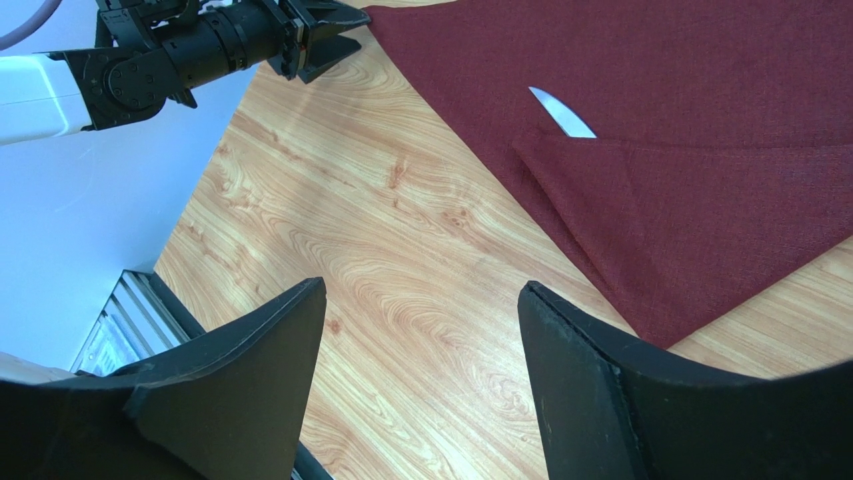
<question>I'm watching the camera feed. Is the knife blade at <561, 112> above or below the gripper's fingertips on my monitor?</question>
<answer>Above.</answer>
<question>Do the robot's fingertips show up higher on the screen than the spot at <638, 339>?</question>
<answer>Yes.</answer>
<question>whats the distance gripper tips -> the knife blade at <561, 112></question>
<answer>Approximately 28.5 centimeters.</answer>
